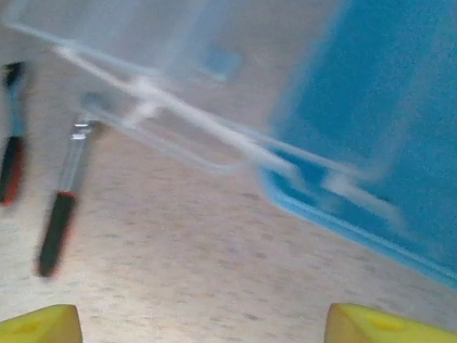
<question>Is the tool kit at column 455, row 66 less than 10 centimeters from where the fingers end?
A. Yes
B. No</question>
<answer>B.</answer>
